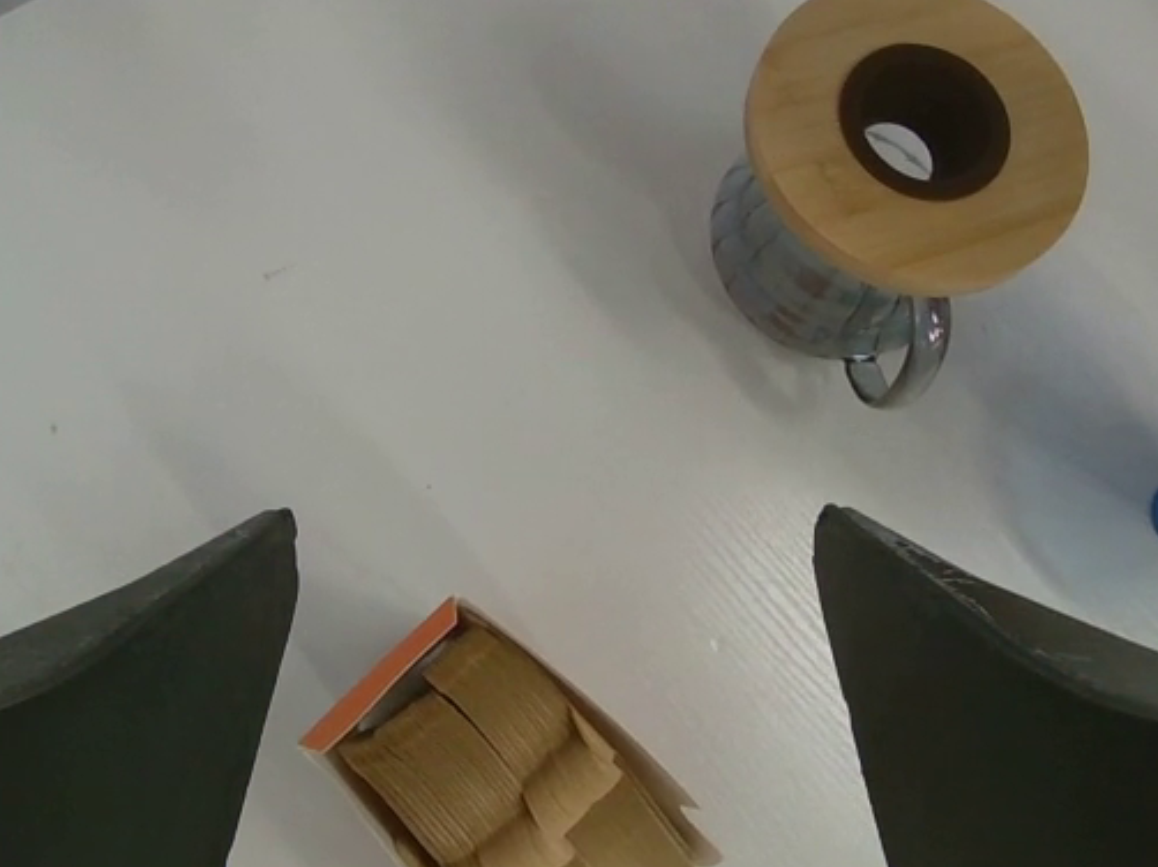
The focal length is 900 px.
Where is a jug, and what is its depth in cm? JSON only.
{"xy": [933, 169], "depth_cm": 31.6}
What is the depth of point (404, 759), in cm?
23.0
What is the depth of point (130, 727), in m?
0.092
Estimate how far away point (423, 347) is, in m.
0.378
